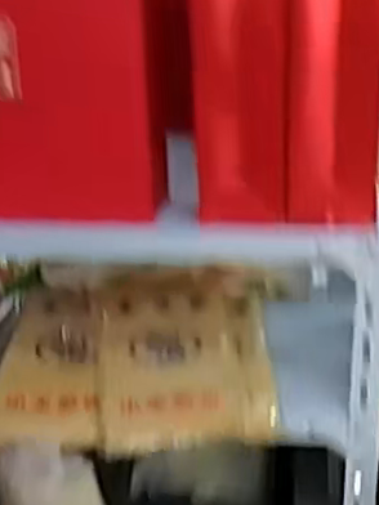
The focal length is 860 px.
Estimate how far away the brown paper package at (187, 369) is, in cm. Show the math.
Edge pixels: (98, 371), (272, 372)
Real size ≈ 20.2 cm
Size in pixels = sqrt((272 - 98)^2 + (372 - 371)^2) = 174 px
Depth = focal length * real size / size in pixels = 860 * 20.2 / 174 = 99.8 cm
